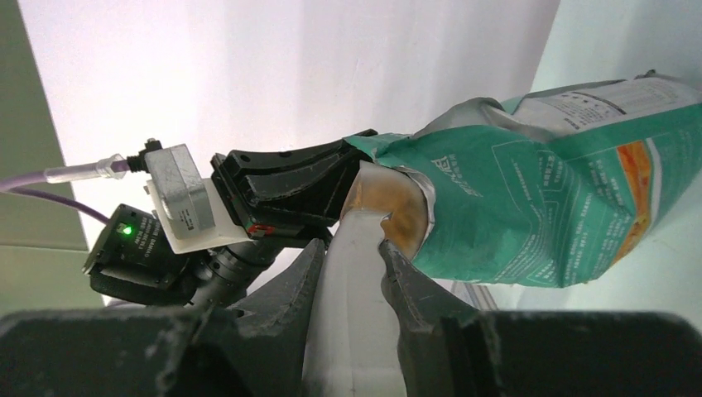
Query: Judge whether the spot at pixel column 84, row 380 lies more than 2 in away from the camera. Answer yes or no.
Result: No
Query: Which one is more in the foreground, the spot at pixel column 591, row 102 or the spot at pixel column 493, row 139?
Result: The spot at pixel column 493, row 139
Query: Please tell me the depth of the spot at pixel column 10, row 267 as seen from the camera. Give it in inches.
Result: 43.1 in
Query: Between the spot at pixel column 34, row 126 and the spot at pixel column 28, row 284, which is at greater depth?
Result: The spot at pixel column 28, row 284
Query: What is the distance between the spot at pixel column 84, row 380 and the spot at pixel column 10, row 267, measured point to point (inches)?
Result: 59.2 in
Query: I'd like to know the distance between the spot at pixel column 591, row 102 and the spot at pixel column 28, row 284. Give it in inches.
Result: 60.0 in
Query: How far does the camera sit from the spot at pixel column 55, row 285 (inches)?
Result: 44.1 in
